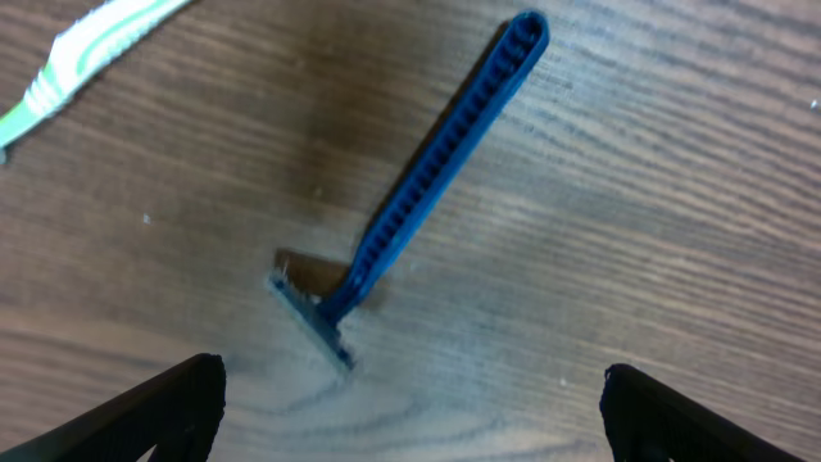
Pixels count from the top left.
Getting the TCP in line with the green toothbrush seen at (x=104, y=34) takes 9 cm to the left and 7 cm up.
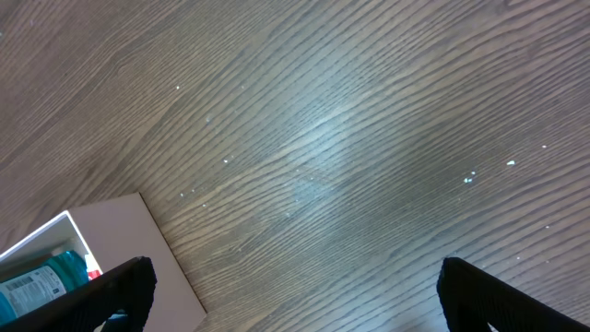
Getting the TCP in line with the bottle takes 31 cm to the left and 22 cm down.
